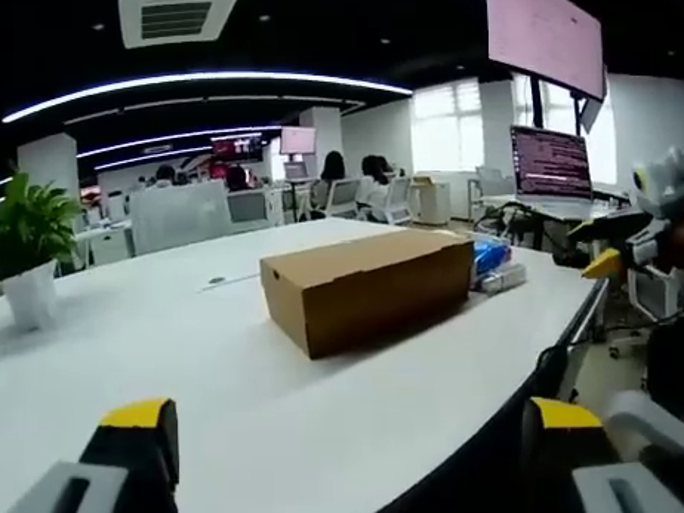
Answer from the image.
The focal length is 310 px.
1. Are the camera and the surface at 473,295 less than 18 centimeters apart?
no
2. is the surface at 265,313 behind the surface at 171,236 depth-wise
no
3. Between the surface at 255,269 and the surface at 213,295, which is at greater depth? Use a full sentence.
Looking at the surface at 255,269 and the surface at 213,295, the one further back is the surface at 255,269.
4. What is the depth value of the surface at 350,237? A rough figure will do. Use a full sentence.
The distance between the lens and the surface at 350,237 is 87 centimeters.
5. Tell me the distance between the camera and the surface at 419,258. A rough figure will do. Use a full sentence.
From where the picture was taken, the surface at 419,258 is about 39 centimeters away.
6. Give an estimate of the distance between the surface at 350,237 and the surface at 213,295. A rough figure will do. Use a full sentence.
The straight-line distance between the surface at 350,237 and the surface at 213,295 is 45 centimeters.
